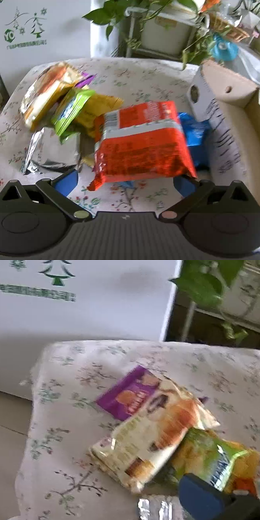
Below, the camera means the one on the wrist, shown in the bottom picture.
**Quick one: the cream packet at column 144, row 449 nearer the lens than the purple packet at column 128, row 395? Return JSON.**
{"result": true}

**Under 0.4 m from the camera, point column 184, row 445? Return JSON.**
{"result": true}

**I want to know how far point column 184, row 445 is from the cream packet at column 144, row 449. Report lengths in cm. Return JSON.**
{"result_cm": 5.2}

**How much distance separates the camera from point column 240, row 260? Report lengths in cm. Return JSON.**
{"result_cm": 36.6}

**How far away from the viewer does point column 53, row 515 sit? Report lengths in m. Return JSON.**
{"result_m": 0.247}

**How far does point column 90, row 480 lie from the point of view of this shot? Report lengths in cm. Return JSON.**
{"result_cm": 28.1}

